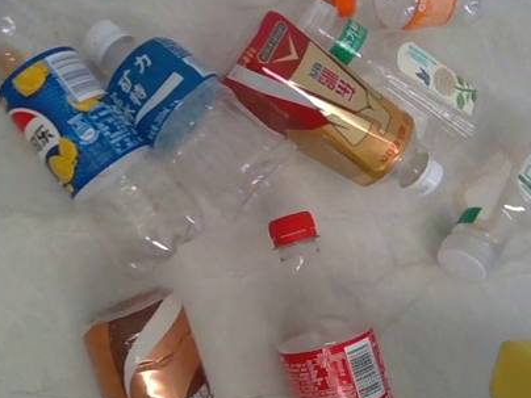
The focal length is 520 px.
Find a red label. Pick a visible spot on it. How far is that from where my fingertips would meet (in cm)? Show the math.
Where the fingertips would meet: pixel (233, 370), depth ≈ 9.3 cm
Red label: pixel (337, 382), depth ≈ 30.2 cm
Forward = object depth - fingertip depth = 30.2 - 9.3 = 20.9 cm
Right of the fingertips ≈ 6.3 cm
Down from the fingertips ≈ 8.7 cm
Straight-line distance = √(forward² + right² + down²) = √(20.9² + 6.3² + 8.7²) = 23.5 cm
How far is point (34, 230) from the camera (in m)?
0.324
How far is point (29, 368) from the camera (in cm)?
30.0
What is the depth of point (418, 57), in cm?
40.1
